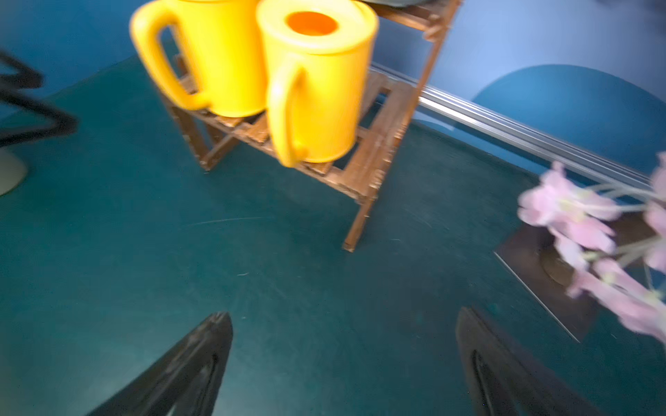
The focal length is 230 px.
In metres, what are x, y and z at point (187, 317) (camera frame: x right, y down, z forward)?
(-0.189, 0.146, 0.302)

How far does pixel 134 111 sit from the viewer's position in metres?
0.48

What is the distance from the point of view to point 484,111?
1.472ft

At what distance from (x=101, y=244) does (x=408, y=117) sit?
45.9cm

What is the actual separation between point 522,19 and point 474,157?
0.764 ft

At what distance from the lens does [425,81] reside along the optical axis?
0.26 m

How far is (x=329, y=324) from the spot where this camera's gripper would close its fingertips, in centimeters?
24.8

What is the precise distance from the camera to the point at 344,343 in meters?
0.31

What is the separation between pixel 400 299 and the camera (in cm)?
34.4

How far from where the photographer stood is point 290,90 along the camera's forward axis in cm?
16.7

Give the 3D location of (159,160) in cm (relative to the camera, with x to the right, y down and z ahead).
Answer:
(-31.7, -6.2, 42.4)

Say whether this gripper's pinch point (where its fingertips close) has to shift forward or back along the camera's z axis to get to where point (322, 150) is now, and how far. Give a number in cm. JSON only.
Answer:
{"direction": "forward", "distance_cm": 15.1}

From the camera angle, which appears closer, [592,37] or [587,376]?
[587,376]

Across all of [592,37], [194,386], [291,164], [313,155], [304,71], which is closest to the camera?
[194,386]

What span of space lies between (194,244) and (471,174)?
1.739 ft

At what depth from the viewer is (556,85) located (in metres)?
0.40

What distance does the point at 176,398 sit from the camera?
74 mm

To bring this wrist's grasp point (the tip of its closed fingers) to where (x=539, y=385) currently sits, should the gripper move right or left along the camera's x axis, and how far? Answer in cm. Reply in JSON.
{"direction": "right", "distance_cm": 4.7}

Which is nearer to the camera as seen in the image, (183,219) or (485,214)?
(183,219)

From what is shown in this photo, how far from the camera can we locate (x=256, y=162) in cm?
44.7

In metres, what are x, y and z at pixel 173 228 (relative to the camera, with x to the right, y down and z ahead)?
(-0.247, 0.045, 0.361)

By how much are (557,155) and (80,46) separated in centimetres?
96.2

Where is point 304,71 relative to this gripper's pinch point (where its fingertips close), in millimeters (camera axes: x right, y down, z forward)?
(-26, -139, 81)

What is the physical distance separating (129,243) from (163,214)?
0.06 metres

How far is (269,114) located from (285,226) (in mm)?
235

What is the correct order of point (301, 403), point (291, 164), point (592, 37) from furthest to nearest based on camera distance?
point (592, 37) > point (301, 403) > point (291, 164)

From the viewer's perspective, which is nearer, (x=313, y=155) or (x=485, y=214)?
(x=313, y=155)
